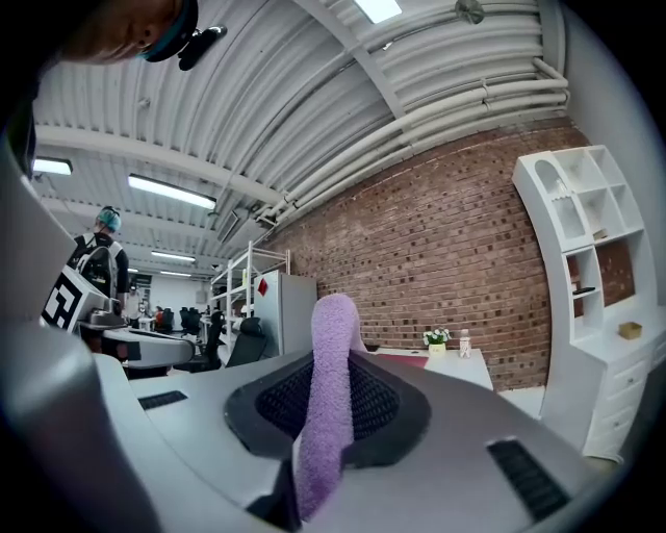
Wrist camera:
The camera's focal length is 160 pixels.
### what is distance of point (265, 283) to the camera
151 cm

### I want to know how far point (452, 354) is from the camera.
85 cm

### What's the extra depth of point (211, 173) beyond point (424, 212)?
20 cm

### Estimate the extra distance from the camera to point (266, 161) compared with point (242, 148).
25 cm

### Estimate how far from the lens point (251, 288) is.
184 cm

### What's the straight distance from point (251, 288) over to point (266, 161)?
162 cm

